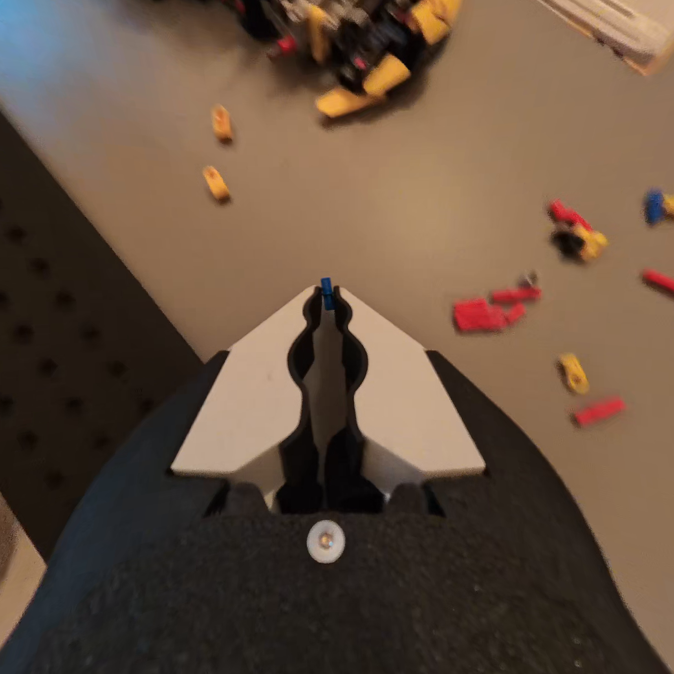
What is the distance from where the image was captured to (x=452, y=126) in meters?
0.174

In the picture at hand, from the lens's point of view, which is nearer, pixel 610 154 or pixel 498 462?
pixel 498 462

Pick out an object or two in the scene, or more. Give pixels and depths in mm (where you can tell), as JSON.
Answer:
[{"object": "blurred model", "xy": [322, 15], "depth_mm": 152}, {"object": "small blue pin", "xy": [327, 293]}]

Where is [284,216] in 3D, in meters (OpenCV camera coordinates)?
(-0.029, -0.067, 0.171)

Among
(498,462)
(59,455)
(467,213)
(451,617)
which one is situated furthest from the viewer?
(467,213)

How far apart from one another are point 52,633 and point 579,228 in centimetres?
22.1

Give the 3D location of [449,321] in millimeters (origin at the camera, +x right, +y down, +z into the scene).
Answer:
(58, -8, 164)

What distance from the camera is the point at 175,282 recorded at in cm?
16.8

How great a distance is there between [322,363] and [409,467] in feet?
0.329

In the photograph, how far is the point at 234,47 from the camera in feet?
0.597

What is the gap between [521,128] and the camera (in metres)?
0.173

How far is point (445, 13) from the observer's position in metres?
0.150

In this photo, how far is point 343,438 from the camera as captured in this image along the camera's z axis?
0.519 feet

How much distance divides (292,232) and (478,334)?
4.41 inches

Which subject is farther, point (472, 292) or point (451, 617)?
point (472, 292)

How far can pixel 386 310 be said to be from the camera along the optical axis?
0.165m

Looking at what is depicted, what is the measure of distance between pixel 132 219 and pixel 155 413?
147 mm

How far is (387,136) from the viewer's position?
17.5 centimetres
